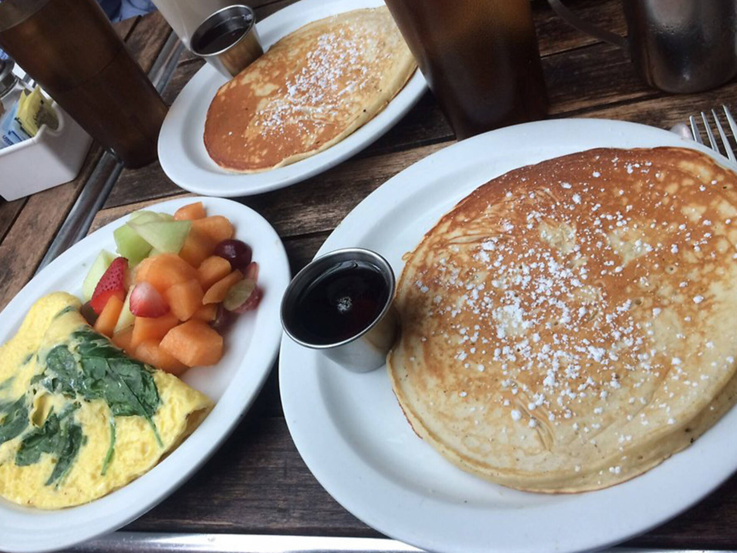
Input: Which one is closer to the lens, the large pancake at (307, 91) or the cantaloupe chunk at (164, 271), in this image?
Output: cantaloupe chunk
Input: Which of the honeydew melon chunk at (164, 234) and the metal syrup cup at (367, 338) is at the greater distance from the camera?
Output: honeydew melon chunk
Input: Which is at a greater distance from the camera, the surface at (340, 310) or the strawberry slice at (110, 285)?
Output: strawberry slice at (110, 285)
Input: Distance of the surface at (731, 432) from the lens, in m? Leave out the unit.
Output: 0.463
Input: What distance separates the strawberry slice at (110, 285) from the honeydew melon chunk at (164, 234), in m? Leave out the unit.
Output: 0.051
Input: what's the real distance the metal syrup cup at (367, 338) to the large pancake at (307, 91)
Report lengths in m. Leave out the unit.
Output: 0.261
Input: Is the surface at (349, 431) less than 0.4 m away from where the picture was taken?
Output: no
